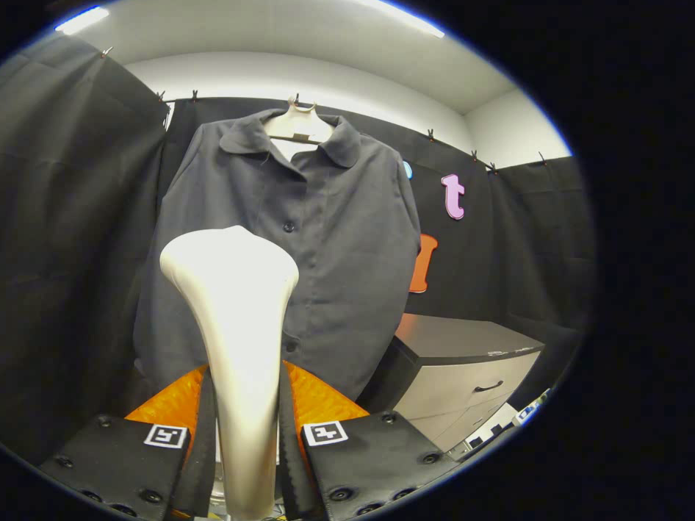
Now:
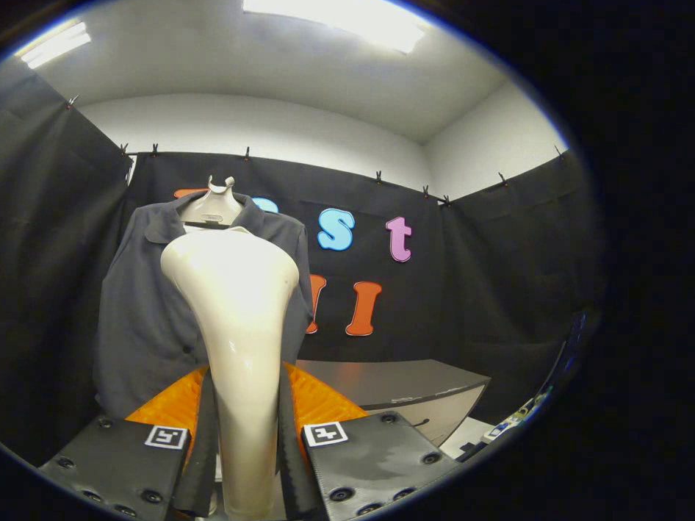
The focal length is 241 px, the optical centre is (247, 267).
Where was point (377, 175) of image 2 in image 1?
[430, 133]
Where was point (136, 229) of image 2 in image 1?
[205, 142]
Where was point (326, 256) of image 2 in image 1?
hidden
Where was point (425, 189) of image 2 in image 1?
[473, 153]
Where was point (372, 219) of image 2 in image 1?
[428, 172]
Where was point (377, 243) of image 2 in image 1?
[434, 197]
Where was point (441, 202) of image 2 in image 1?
[489, 168]
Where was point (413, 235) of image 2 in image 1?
[466, 195]
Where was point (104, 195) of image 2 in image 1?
[143, 138]
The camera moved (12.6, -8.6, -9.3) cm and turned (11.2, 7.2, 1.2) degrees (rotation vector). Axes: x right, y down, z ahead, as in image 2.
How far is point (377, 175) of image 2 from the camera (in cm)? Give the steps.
Match in image 1: (430, 133)
Lens distortion: too large to triangulate
Depth ~ 132.7 cm
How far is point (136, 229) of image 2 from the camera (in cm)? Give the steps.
Match in image 1: (205, 142)
Lens distortion: too large to triangulate
Depth ~ 52.1 cm
